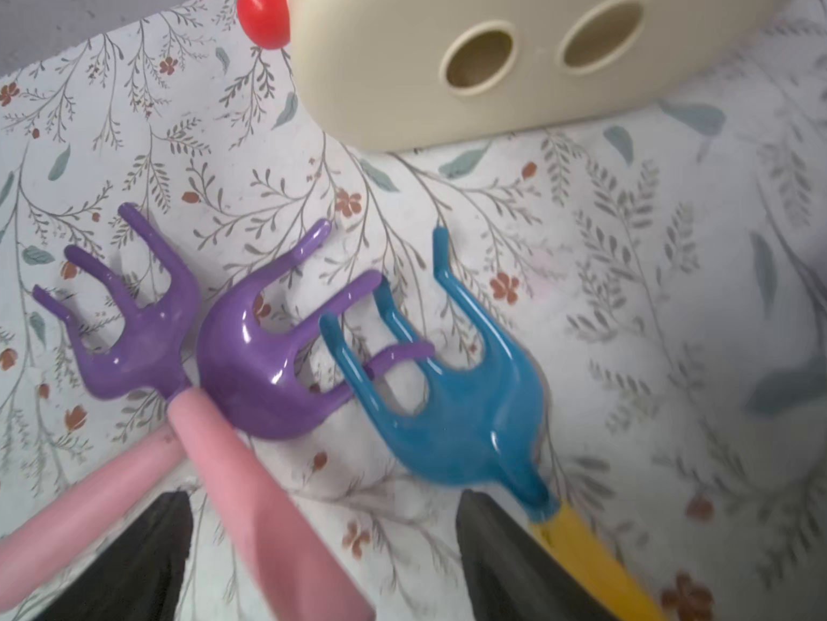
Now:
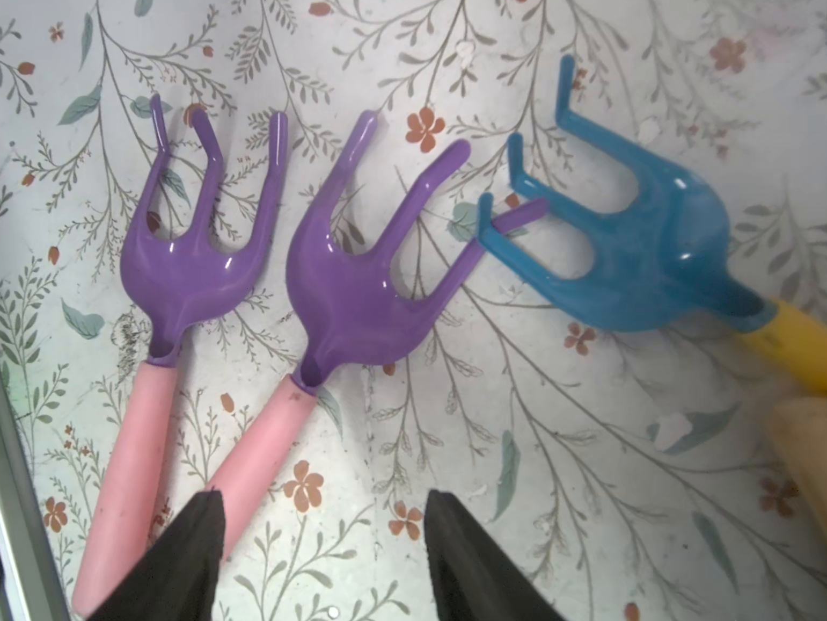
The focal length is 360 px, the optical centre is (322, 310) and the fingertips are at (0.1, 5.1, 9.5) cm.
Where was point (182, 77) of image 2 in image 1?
[69, 235]
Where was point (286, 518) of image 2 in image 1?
out of view
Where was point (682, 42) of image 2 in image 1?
[469, 270]
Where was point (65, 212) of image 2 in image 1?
out of view
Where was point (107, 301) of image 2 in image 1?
out of view
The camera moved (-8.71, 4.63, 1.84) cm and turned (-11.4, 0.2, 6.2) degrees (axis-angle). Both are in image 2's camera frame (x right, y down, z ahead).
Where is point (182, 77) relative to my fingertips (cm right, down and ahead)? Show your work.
In image 1: (69, 235)
Lens distortion: small
With the camera's turn undone = (69, 235) rotated by (11.4, -0.2, -6.2) degrees = (42, 186)
Parallax in x = 42 - 182 = -140 px
Pixels from centre = 42 - 322 = -280 px
Depth = (focal length * move right - pixels from centre * move ahead) / parallax = (360 * (-8.71) - (-280) * 1.84) / (-140) = (-3135.6 - (-515.2)) / (-140) = -2620.4 / (-140) = 18.7 cm
Right of the camera: about -7.3 cm
Down from the camera: about -11.3 cm
From the fingertips = (right, down, depth) - fingertips = (-7.3, -11.3, 18.7) - (0.1, 5.1, 9.5) = (-7.4, -16.4, 9.2) cm
Is that point where the fingertips would close? no
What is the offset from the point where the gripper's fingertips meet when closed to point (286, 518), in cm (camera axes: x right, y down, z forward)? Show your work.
In image 1: out of view, so can't triangulate
Estimated depth: about 16.5 cm
Right of the camera: about -1.7 cm
Down from the camera: about 8.9 cm
From the fingertips = (right, down, depth) - fingertips = (-1.7, 8.9, 16.5) - (0.1, 5.1, 9.5) = (-1.8, 3.8, 7.0) cm
Is that point where the fingertips would close? no
